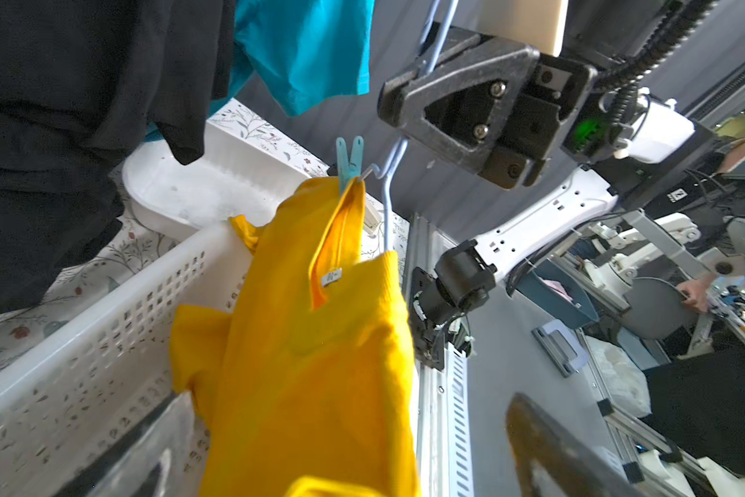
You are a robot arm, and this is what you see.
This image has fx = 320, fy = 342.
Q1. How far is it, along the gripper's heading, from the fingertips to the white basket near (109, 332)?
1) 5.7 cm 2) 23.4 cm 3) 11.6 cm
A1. 3)

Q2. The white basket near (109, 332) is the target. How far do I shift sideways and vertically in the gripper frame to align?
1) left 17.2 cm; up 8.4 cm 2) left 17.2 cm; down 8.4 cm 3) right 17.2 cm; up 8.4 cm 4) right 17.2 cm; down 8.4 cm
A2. 2)

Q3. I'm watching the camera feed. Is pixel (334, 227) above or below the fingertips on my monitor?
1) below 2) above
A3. 2)

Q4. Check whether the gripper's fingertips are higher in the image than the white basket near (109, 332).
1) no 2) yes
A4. 1)

